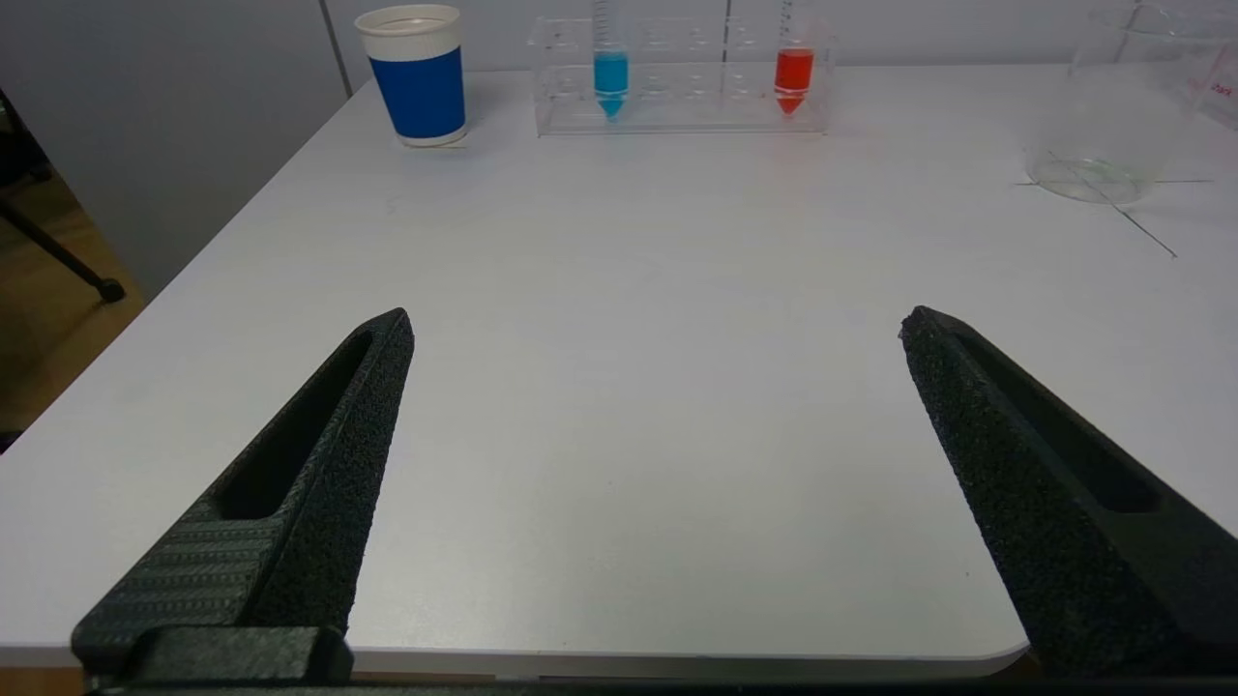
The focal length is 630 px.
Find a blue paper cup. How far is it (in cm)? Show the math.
Position in the image: (410, 37)
Edges: (376, 78), (461, 73)
Span in pixels = sqrt((461 - 376)^2 + (78 - 73)^2) = 85 px
Physical span: about 6.4 cm
Depth = focal length * physical span / span in pixels = 630 * 6.4 / 85 = 47.4 cm
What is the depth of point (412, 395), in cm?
29.7
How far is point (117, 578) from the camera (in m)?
0.231
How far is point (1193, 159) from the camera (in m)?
0.460
